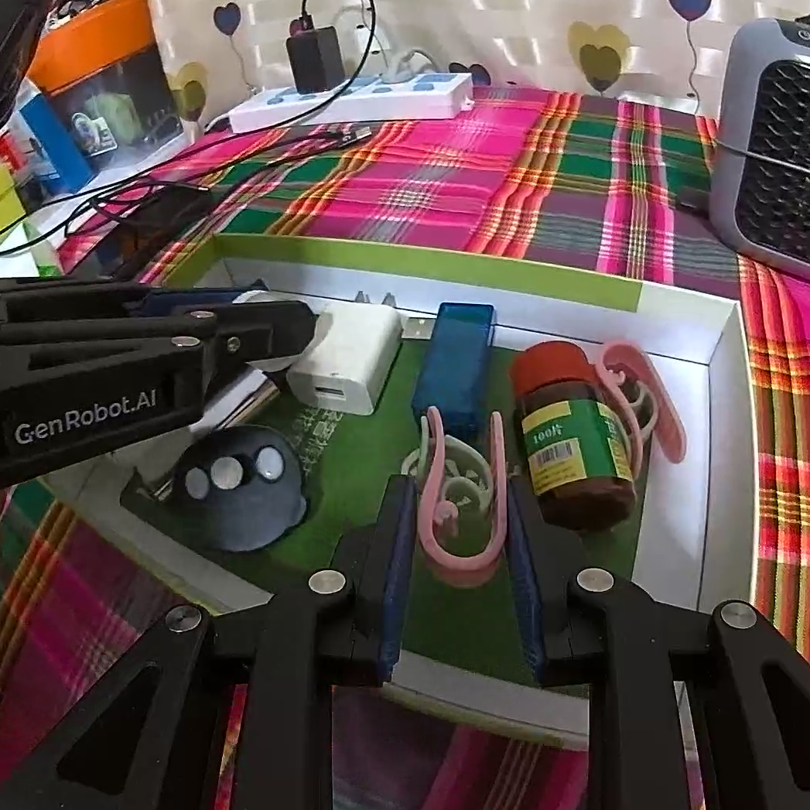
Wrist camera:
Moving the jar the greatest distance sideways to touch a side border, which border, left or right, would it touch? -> left
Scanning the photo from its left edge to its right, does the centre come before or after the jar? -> before
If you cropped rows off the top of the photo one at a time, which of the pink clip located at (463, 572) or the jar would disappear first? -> the jar
